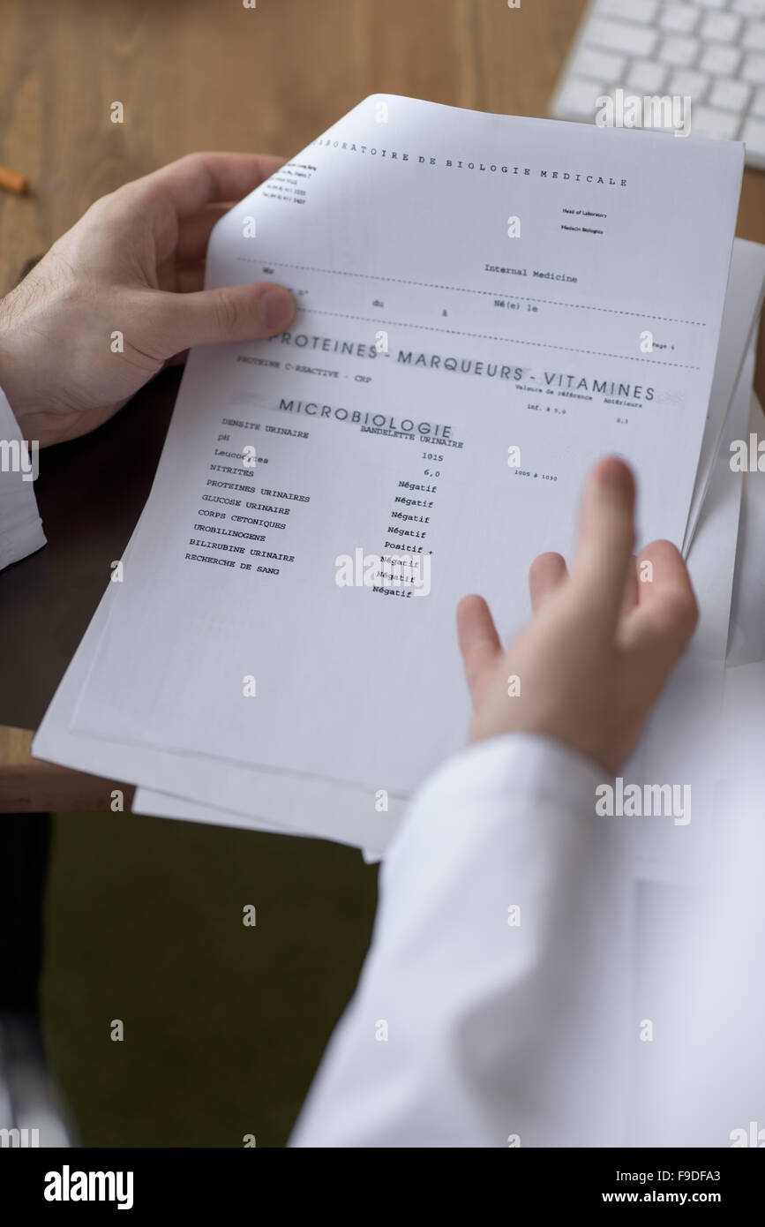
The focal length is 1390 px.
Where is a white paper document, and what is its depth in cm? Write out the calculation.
Location: (396, 452)
Edges: (157, 789), (629, 132)
Size in pixels = √((629 − 157)² + (789 − 132)²) = 809 px
True size ≈ 28.0 cm
Distance from the camera = focal length × true size ÷ size in pixels = 1390 × 28.0 ÷ 809 = 48.1 cm
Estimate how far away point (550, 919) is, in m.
0.369
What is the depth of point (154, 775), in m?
0.445
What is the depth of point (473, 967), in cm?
36.7
